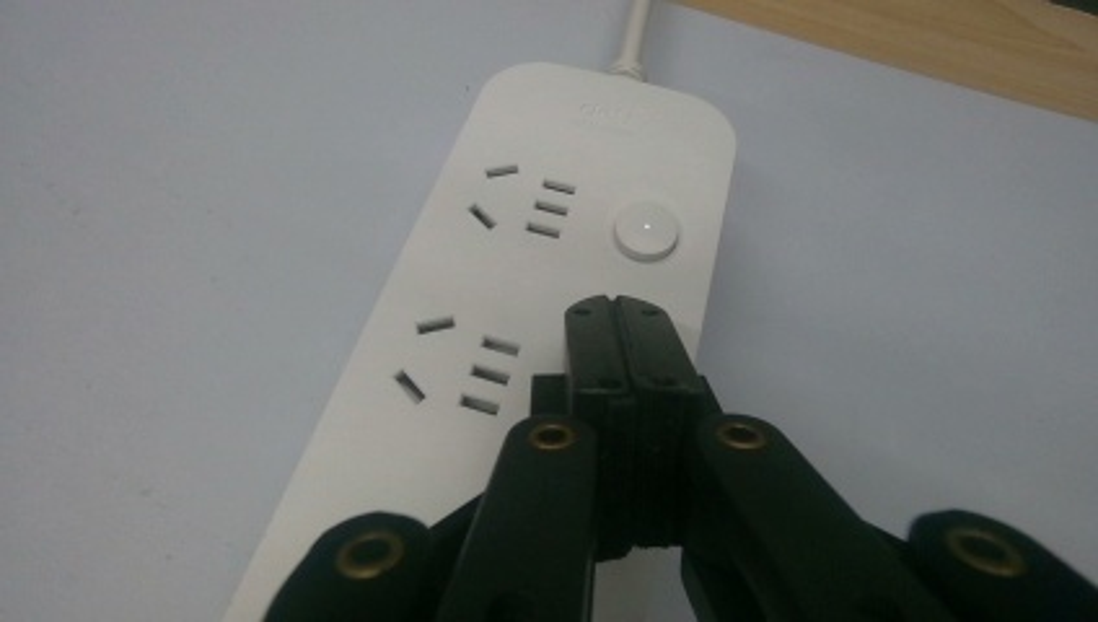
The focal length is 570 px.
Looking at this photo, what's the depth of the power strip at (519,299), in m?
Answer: 0.117 m
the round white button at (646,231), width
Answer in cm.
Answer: 1.5 cm
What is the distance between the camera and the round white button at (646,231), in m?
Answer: 0.125 m
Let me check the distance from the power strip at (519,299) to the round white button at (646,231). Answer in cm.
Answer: 3.2 cm
